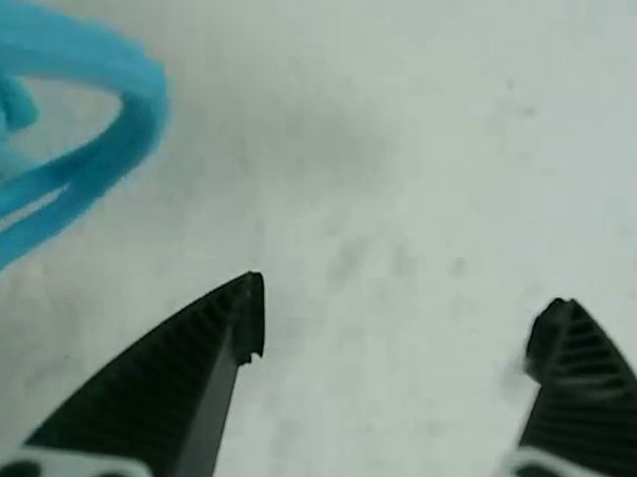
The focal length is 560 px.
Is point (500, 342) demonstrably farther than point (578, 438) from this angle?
Yes

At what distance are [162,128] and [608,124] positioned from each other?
14.8 centimetres

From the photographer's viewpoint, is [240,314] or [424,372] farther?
[424,372]

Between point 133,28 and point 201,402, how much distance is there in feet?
0.399

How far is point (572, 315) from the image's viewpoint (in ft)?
0.364

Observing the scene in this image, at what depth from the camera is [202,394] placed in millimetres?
98

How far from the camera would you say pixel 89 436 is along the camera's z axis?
8.3 cm

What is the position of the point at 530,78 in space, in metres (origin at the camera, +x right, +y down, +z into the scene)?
(0.070, -0.053, 0.189)

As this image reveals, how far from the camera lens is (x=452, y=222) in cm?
18.7

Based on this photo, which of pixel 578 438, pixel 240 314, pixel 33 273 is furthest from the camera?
pixel 33 273

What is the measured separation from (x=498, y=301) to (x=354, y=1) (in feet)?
0.354

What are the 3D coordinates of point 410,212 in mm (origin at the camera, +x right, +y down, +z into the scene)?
(30, -8, 185)

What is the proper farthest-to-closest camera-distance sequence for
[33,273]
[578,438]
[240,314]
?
[33,273], [240,314], [578,438]

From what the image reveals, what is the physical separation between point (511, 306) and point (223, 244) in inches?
3.82

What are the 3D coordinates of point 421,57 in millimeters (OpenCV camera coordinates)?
(33, -59, 184)

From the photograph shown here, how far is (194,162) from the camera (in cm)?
17.3

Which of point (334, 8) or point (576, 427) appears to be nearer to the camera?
point (576, 427)

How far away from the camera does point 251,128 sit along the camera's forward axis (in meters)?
0.176

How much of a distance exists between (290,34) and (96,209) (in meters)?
0.081

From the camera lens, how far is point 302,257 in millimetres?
179

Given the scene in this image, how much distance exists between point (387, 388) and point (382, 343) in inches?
0.56

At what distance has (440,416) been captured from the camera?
186mm

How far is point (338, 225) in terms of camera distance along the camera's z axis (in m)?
0.181
